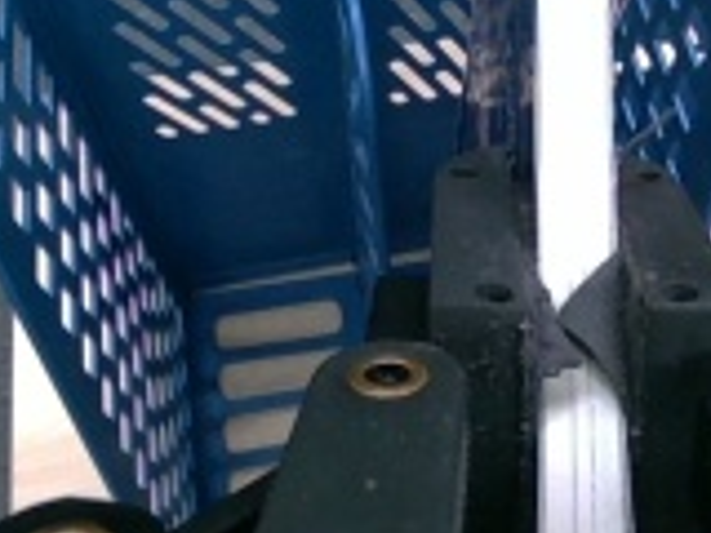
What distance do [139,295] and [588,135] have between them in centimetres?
28.9

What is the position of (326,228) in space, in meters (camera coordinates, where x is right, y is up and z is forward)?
(-0.012, 0.018, 0.440)

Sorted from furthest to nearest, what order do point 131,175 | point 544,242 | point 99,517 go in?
point 131,175, point 544,242, point 99,517

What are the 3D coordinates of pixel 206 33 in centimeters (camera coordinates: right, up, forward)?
(-4.5, 7.3, 30.2)

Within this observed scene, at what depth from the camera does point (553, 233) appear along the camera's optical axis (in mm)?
88

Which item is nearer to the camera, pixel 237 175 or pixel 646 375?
pixel 646 375

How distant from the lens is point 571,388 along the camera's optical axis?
0.082 metres

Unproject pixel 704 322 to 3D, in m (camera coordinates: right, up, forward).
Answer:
(0.029, -0.005, 0.078)

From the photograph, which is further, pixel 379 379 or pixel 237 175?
pixel 237 175

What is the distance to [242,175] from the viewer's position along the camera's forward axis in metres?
0.383

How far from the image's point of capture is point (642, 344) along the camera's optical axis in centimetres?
7.9

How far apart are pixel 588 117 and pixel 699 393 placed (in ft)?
0.090

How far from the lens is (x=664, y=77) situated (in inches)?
9.88

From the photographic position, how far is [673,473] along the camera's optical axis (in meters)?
0.082

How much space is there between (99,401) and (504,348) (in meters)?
0.223

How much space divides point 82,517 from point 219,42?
10.11 inches

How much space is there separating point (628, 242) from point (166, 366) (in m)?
0.321

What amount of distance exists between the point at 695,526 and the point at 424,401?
2.9cm

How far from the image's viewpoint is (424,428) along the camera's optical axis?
0.069 metres

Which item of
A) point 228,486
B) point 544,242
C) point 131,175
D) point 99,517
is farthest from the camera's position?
point 228,486

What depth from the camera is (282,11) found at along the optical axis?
0.298 meters

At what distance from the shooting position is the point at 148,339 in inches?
14.40
